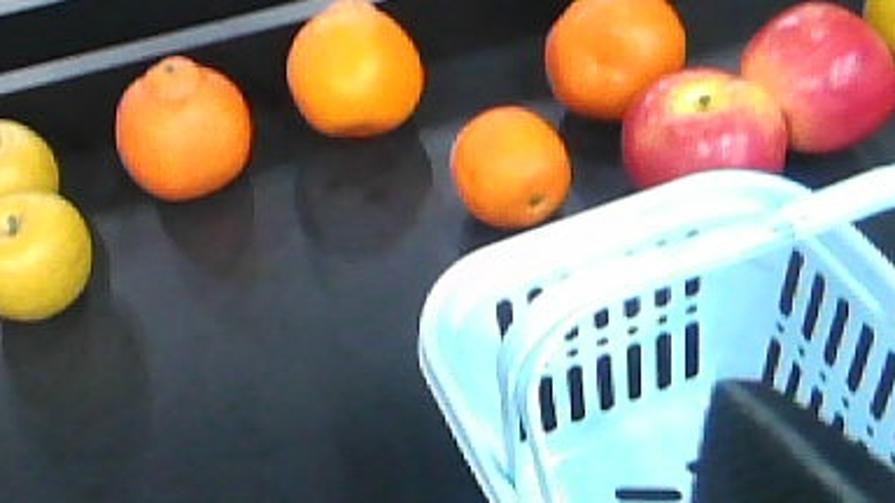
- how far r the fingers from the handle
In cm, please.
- about 32.4 centimetres
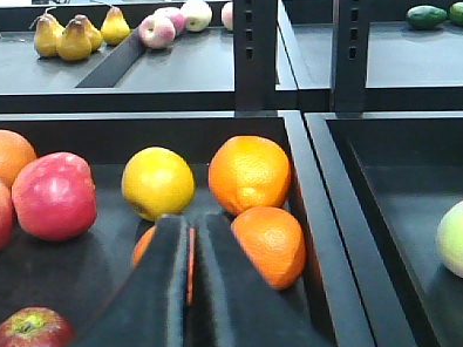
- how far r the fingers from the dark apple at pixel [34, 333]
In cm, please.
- about 32.0 centimetres
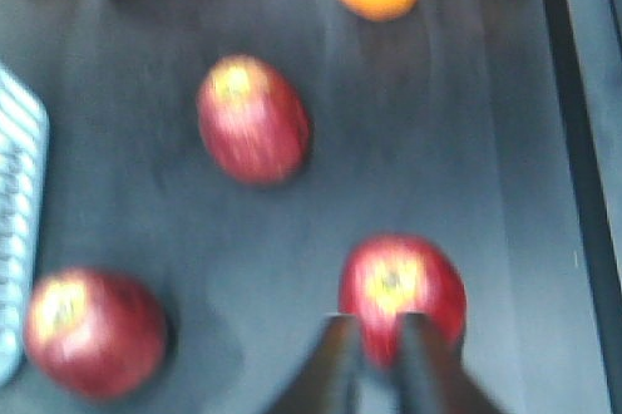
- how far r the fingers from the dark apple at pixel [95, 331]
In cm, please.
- about 27.9 centimetres
